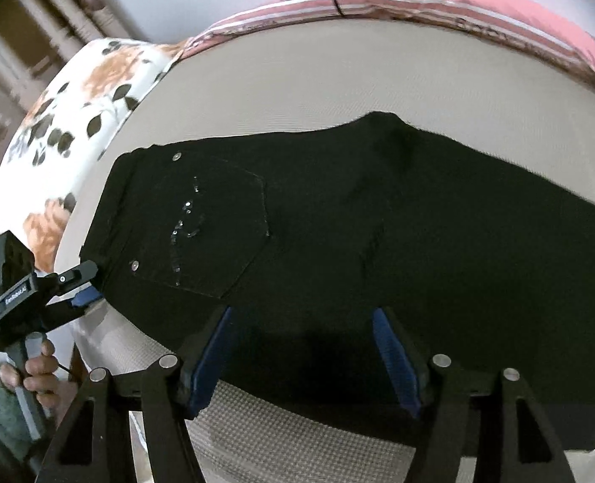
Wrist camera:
Could you estimate how far the spot at pixel (x=224, y=295) is from the camera?
178 millimeters
Tell me the distance from the camera to the folded black pants located at (x=389, y=225).
165 millimeters
What's the depth to the spot at pixel (x=440, y=239)?
150 millimeters
Say the depth of the spot at pixel (x=223, y=175).
214 millimeters
